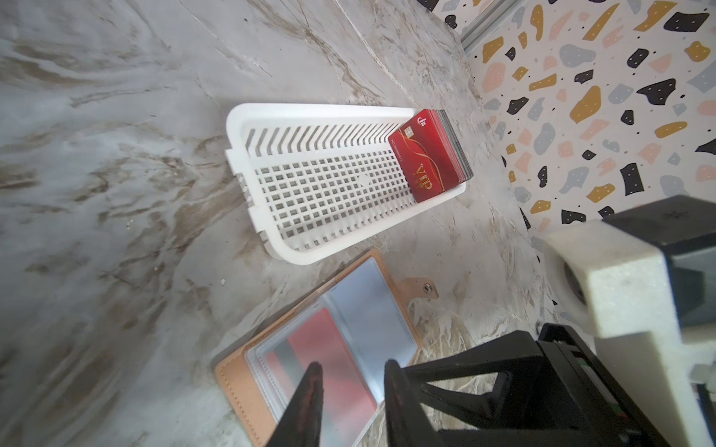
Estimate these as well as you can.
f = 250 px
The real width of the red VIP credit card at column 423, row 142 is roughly 7.0 cm.
